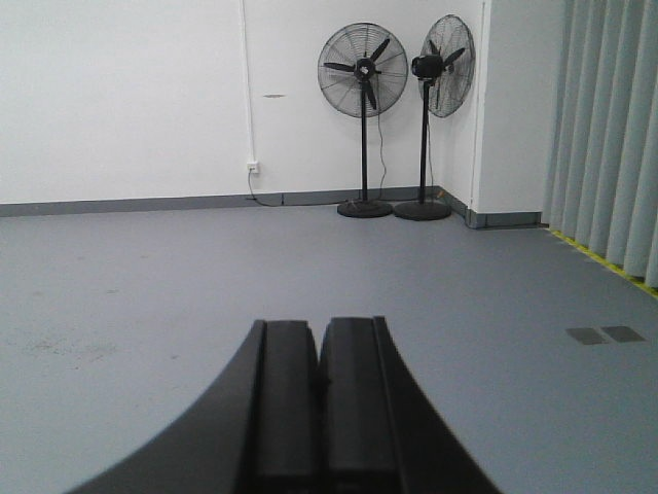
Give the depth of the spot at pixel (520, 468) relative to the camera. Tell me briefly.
The spot at pixel (520, 468) appears at a camera distance of 1335 millimetres.
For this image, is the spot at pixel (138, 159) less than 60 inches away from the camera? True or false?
false
